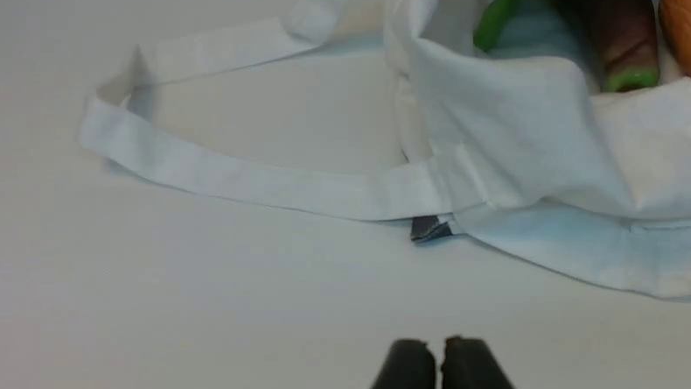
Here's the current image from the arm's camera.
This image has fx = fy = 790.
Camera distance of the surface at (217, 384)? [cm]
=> 28.1 centimeters
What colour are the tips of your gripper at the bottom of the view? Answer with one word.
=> Black
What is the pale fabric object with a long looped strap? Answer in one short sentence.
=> It is a cloth bag.
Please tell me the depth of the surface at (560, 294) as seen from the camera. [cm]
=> 29.6 centimeters
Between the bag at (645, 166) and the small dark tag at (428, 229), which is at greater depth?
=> The small dark tag
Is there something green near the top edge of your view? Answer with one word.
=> Yes
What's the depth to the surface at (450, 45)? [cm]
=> 28.6 centimeters
